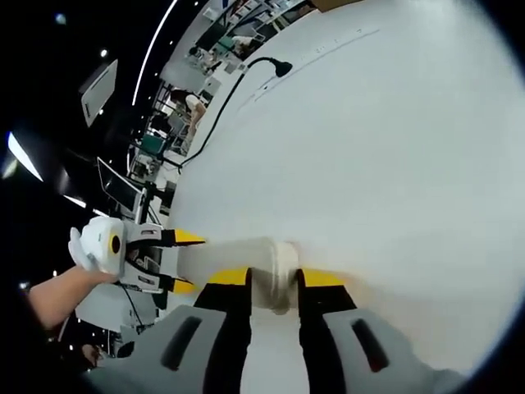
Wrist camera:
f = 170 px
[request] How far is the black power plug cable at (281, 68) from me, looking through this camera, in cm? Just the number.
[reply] 27.6
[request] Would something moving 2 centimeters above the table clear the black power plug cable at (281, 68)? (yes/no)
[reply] no
